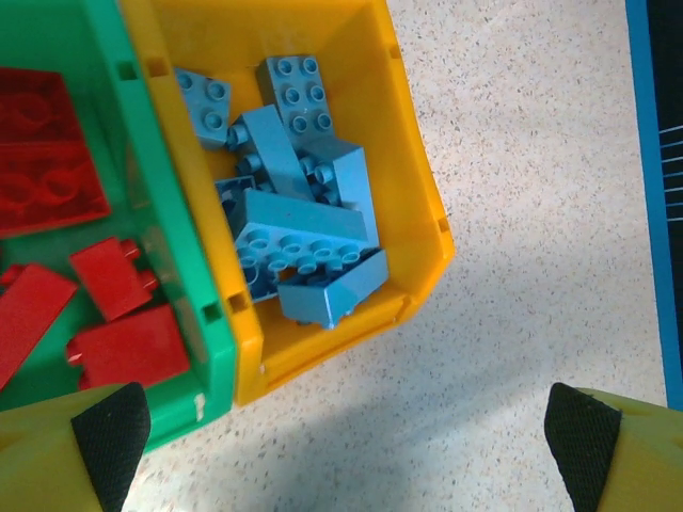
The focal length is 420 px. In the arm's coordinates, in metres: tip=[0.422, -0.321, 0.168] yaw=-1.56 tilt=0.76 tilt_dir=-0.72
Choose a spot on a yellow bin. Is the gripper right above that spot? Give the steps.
Yellow bin: at (417, 182)
Spot straight below the gripper: (242, 357)
Gap right in the picture ~ 0.089 m
Gap up in the picture ~ 0.079 m
Picture right, in the arm's axes = (cos(yaw), sin(yaw)) = (cos(-1.56), sin(-1.56)) = (0.011, -1.000)
Picture up, in the arm's axes = (-sin(yaw), cos(yaw)) = (1.000, 0.011)
Move = gap right * picture right + gap up * picture up = 0.089 * (0.011, -1.000) + 0.079 * (1.000, 0.011) = (0.080, -0.088) m
Target = tip + move = (0.422, -0.321) + (0.080, -0.088) = (0.502, -0.409) m
Length of the move = sqrt(0.080**2 + (-0.088)**2) = 0.119 m
Lined up (within 0.02 m)? 0.119 >= 0.02, so no
